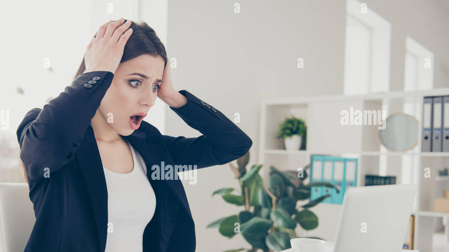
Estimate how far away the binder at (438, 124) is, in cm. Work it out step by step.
Endpoints: (437, 96), (436, 152)
True size ≈ 32.6 cm
Size in pixels = √((437 - 436)² + (152 - 96)²) = 56 px
Focal length ≈ 450 px
Depth = focal length × true size / size in pixels = 450 × 32.6 / 56 = 262.0 cm
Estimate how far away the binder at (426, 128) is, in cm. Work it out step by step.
Endpoints: (427, 97), (426, 152)
True size ≈ 32.7 cm
Size in pixels = √((427 - 426)² + (152 - 97)²) = 55 px
Depth = focal length × true size / size in pixels = 450 × 32.7 / 55 = 267.5 cm
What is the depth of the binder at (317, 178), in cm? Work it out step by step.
Endpoints: (315, 154), (314, 199)
True size ≈ 30.8 cm
Size in pixels = √((315 - 314)² + (199 - 154)²) = 45 px
Depth = focal length × true size / size in pixels = 450 × 30.8 / 45 = 308.0 cm
